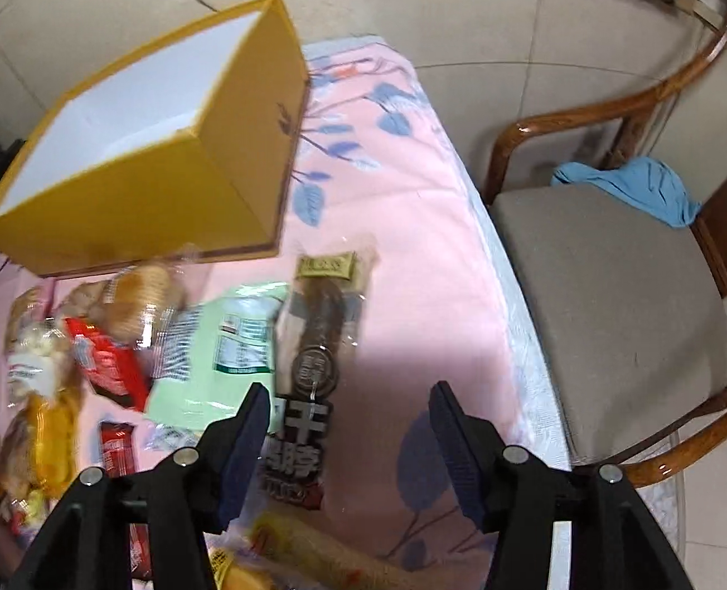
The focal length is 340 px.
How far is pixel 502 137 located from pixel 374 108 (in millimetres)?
292

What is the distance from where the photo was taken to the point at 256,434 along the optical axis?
9.4 centimetres

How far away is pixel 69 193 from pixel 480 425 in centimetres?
24.4

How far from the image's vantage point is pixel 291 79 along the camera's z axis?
0.836 ft

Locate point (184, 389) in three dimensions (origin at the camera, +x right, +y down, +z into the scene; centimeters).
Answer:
(-9.6, 5.0, 16.2)

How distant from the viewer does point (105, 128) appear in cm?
32.8

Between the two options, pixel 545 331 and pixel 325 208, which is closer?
pixel 325 208

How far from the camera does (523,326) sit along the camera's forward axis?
19.0cm

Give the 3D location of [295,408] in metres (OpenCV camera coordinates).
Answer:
(-0.033, 0.056, 0.160)

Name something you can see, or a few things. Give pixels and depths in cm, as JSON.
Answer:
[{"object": "blue cloth", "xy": [629, 189], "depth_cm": 49.5}, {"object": "long dark brown packet", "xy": [314, 362], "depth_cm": 17.2}, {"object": "big yellow cardboard box", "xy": [144, 184], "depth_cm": 15.1}, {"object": "pale yellow roll", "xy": [344, 562], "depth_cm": 13.1}, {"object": "flat pale green packet", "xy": [224, 356], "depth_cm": 17.4}, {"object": "shiny red packet", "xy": [105, 365], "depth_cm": 16.7}]

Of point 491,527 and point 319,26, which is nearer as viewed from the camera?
point 491,527

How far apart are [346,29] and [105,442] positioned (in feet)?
1.748

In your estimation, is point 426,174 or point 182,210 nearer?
point 182,210

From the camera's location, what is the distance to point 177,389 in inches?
6.41

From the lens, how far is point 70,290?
0.836ft

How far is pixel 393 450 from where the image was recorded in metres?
0.171

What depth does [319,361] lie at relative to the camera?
0.172m

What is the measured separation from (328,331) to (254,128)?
0.434ft
